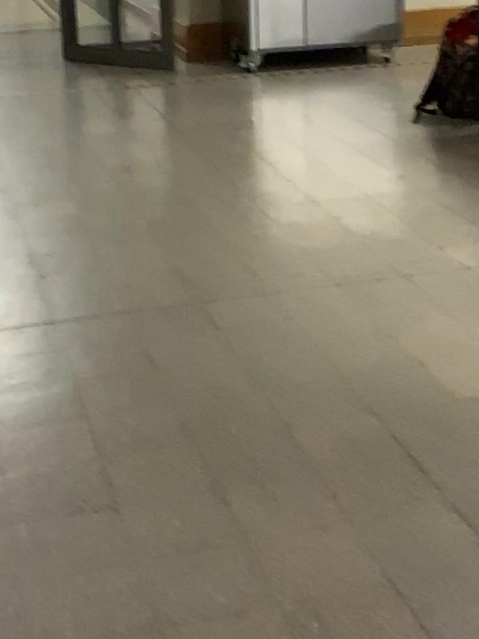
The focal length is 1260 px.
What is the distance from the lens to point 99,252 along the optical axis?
12.6ft

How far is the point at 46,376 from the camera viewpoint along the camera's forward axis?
3.02 m

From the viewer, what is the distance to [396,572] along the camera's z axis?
7.28 feet

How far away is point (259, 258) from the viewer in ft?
12.3

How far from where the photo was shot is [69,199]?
436 cm

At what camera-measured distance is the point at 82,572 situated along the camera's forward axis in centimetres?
225

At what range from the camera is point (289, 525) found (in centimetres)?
237

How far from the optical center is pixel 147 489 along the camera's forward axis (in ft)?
8.23
